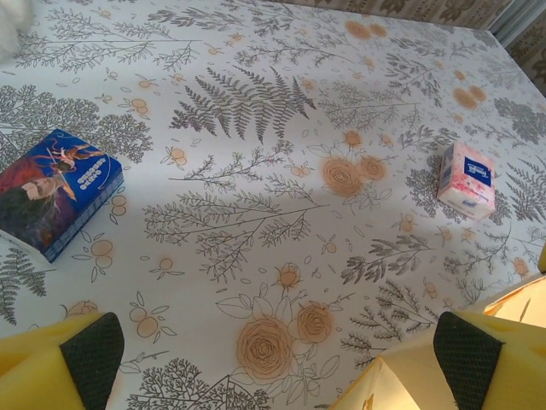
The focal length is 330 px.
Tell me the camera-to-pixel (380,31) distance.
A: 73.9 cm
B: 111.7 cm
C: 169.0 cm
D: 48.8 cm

D: 48.8 cm

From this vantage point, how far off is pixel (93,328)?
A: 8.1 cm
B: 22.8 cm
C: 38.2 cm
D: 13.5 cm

A: 8.1 cm

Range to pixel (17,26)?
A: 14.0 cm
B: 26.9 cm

B: 26.9 cm

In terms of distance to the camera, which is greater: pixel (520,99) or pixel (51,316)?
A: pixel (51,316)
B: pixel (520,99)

B: pixel (520,99)

